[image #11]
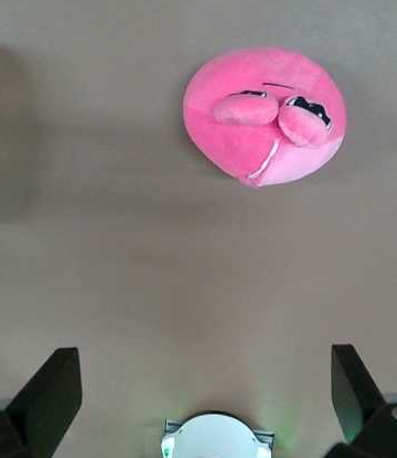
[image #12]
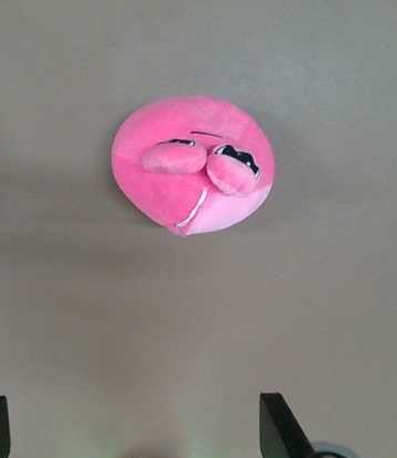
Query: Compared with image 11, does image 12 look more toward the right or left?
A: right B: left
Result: A
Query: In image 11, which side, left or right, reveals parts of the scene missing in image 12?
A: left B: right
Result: A
